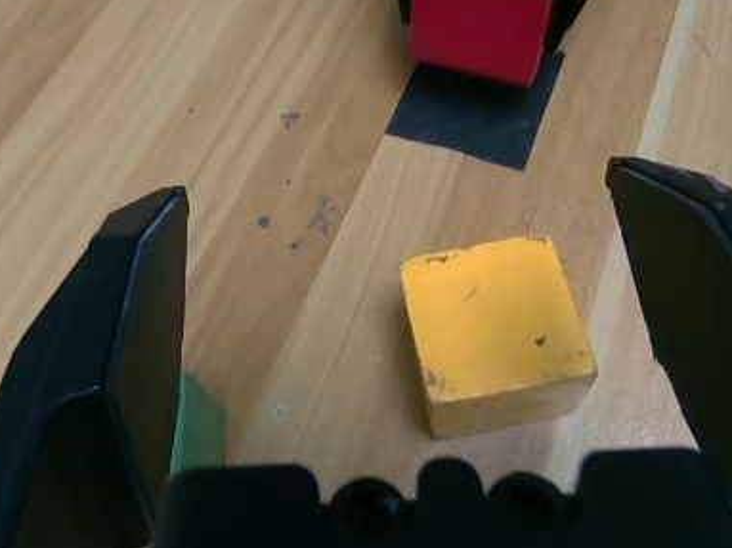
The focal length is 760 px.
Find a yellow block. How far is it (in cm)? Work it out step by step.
Location: (501, 340)
Edge pixels: (483, 246), (518, 422)
Apparent size = √((518 − 483)² + (422 − 246)²) = 179 px
True size ≈ 4.9 cm
Distance = focal length × true size / apparent size = 760 × 4.9 / 179 = 20.8 cm
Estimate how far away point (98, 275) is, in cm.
9.3
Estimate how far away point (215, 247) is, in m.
0.261
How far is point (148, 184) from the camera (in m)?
0.279
